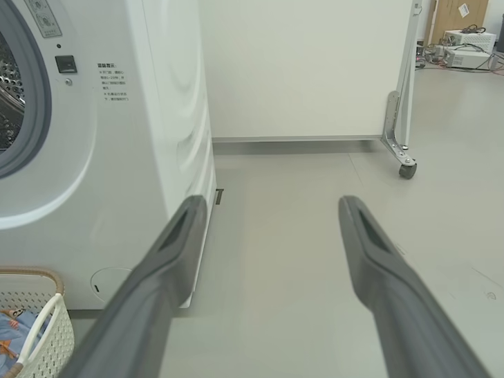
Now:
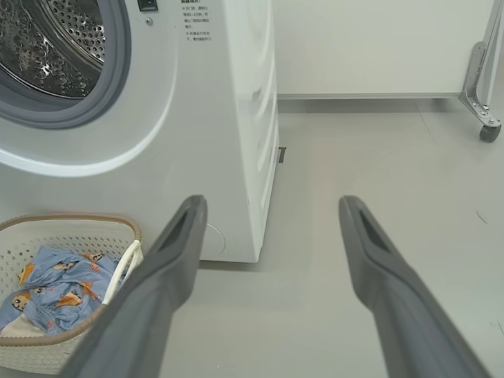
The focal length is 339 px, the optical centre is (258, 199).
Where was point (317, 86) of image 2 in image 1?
[253, 130]
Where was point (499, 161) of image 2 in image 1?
[418, 197]
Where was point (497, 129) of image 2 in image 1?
[413, 168]
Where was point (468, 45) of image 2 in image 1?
[383, 93]
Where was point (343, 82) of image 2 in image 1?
[277, 127]
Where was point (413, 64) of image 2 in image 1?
[339, 110]
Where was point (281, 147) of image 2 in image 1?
[218, 189]
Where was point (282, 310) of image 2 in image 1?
[215, 355]
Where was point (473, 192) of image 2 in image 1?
[394, 227]
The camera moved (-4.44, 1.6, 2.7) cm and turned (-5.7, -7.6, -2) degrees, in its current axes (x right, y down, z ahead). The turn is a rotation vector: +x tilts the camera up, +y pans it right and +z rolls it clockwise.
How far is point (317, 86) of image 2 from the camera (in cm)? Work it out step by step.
Same point in image 1: (253, 130)
Lens distortion: small
With the camera's turn undone = (253, 130) rotated by (5.7, 7.6, 2) degrees = (302, 94)
Disparity in x = 302 - 317 = -15 px
Pixels from centre = 302 - 258 = 44 px
Depth = (focal length * move right - pixels from centre * move ahead) / disparity = (339 * (-4.44) - 44 * 2.7) / (-15) = (-1505.16 - 118.8) / (-15) = -1623.96 / (-15) = 108.3 cm
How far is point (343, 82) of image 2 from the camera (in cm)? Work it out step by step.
Same point in image 1: (277, 127)
Lens distortion: small
With the camera's turn undone = (277, 127) rotated by (5.7, 7.6, 2) degrees = (327, 91)
Disparity in x = 327 - 343 = -16 px
Pixels from centre = 327 - 258 = 69 px
Depth = (focal length * move right - pixels from centre * move ahead) / disparity = (339 * (-4.44) - 69 * 2.7) / (-16) = (-1505.16 - 186.3) / (-16) = -1691.46 / (-16) = 105.7 cm
